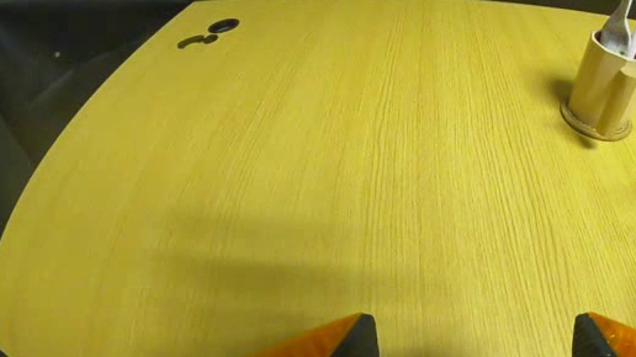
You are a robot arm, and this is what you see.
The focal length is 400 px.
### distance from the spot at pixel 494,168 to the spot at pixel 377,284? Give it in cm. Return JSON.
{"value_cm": 17.1}

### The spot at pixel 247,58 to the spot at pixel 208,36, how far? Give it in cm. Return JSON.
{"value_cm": 13.2}

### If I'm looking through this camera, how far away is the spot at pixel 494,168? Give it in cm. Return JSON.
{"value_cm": 34.5}

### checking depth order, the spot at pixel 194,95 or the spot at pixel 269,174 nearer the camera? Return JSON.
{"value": "spot at pixel 269,174"}

